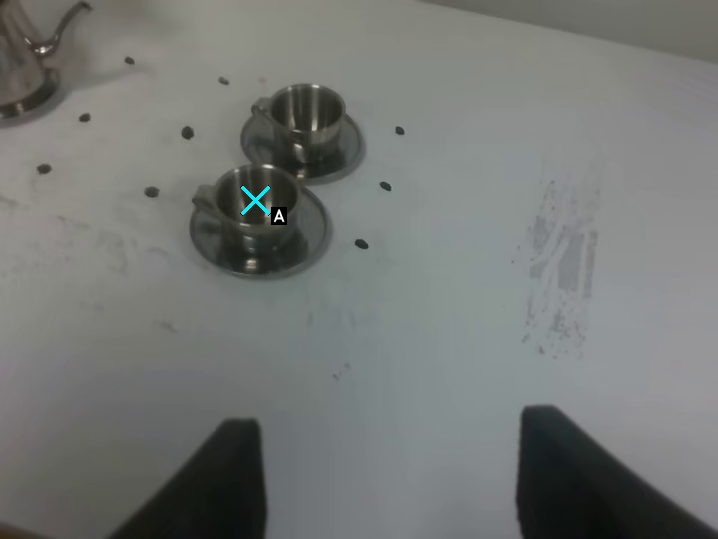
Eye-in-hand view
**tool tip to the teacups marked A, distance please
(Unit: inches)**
About 14.4 inches

